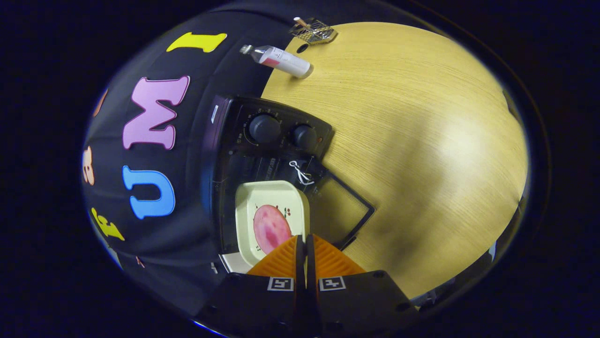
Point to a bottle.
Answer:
(279, 59)

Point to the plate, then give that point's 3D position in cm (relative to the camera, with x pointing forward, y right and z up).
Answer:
(262, 206), at (20.3, -5.8, -5.0)

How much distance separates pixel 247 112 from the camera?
14.9cm

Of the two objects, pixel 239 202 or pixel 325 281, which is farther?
pixel 239 202

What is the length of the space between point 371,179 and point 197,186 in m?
0.779

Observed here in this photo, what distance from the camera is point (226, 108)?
13.6cm

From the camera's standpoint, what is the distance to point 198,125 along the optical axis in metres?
0.511

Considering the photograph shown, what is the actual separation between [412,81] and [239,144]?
279 mm

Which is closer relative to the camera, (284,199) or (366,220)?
(284,199)

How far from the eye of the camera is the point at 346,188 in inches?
9.70

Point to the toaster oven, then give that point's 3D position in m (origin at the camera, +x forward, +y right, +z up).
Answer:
(225, 155), at (0.165, -0.094, 0.027)

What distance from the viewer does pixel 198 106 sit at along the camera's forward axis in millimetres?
468

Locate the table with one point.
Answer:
(422,141)

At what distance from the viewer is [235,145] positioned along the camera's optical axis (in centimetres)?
16.4

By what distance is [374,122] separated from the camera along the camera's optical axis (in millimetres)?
214

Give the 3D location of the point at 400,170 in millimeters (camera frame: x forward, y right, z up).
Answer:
(192, 138, 8)

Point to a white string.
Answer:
(300, 172)

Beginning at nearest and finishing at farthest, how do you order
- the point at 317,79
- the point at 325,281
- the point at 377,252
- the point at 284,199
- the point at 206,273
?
the point at 325,281 < the point at 284,199 < the point at 377,252 < the point at 317,79 < the point at 206,273

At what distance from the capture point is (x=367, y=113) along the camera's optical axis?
0.221 m

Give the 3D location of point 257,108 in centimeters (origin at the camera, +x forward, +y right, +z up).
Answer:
(15.1, -5.2, 8.5)

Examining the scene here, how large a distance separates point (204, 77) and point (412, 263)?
35.29 inches

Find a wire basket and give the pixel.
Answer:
(313,31)

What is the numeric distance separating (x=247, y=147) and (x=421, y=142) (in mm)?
232
